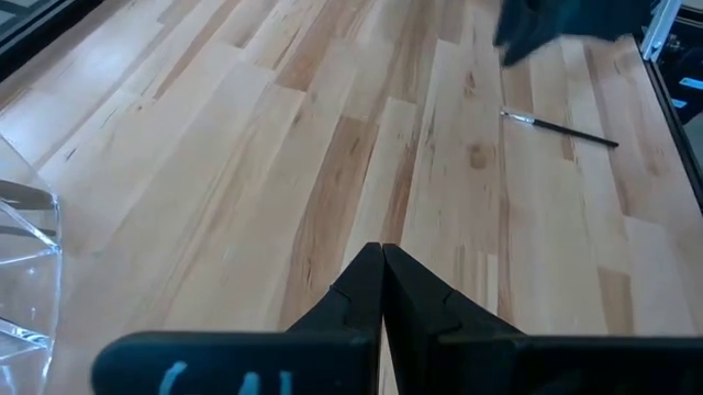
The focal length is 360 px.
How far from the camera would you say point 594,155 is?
1.306 feet

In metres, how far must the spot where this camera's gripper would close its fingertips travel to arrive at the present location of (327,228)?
0.196

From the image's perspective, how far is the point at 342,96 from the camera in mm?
395

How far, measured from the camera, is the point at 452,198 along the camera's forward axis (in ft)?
1.109

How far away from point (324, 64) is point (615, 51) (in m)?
0.454

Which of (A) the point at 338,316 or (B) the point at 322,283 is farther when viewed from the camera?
(B) the point at 322,283

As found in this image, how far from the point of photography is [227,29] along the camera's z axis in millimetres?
435

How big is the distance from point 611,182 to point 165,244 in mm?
439

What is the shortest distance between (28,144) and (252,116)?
0.192 m

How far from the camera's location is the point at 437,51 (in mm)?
469

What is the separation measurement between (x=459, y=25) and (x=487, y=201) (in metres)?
0.308

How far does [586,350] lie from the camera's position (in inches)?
1.40

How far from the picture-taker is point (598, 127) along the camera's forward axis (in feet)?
1.400

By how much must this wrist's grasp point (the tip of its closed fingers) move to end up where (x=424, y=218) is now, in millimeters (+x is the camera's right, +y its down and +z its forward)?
(53, -4, 212)

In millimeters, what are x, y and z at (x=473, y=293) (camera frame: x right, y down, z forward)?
(97, 75, 288)

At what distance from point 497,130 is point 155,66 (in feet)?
1.252

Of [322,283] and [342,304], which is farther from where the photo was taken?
[322,283]

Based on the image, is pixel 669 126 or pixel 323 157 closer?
pixel 323 157

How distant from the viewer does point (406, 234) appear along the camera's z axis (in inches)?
12.22

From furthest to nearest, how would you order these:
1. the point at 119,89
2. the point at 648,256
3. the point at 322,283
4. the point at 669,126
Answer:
1. the point at 669,126
2. the point at 119,89
3. the point at 648,256
4. the point at 322,283

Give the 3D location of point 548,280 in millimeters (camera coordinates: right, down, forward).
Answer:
(167, 68, 304)

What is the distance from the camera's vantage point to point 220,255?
0.913 feet

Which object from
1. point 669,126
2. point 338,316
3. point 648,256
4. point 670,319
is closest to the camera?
point 338,316

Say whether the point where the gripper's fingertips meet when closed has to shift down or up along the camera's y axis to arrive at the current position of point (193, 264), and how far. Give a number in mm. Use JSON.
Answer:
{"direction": "down", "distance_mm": 29}

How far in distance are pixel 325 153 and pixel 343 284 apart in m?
0.280

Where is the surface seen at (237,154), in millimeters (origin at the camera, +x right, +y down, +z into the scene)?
(-109, -44, 333)

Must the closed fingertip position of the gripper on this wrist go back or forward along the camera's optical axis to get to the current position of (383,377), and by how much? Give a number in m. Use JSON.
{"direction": "forward", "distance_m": 0.137}
